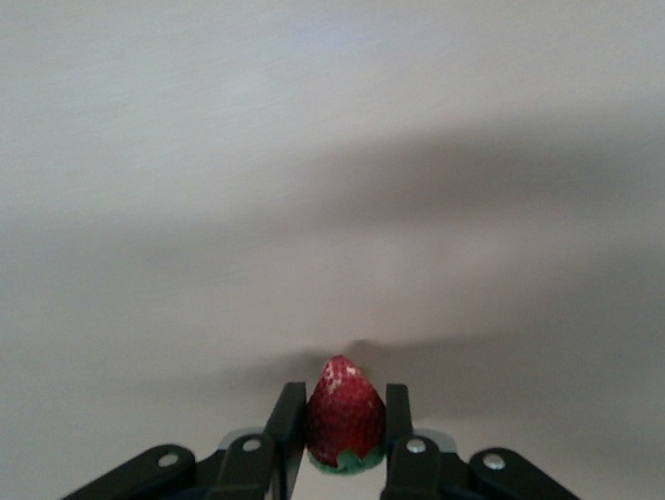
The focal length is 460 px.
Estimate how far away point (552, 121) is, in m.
0.152
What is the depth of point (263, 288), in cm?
17.3
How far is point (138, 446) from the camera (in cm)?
19.4
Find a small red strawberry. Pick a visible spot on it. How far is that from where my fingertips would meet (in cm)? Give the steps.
Where the fingertips would meet: pixel (347, 411), depth: about 16.4 cm
Small red strawberry: pixel (344, 407), depth: about 14.2 cm
Ahead = object depth - fingertip depth = 14.2 - 16.4 = -2.2 cm
Right of the fingertips: about 0.0 cm
Down from the fingertips: about -0.9 cm
Straight-line distance = sqrt(ahead^2 + right^2 + down^2) = sqrt((-2.2)^2 + 0.0^2 + (-0.9)^2) = 2.4 cm
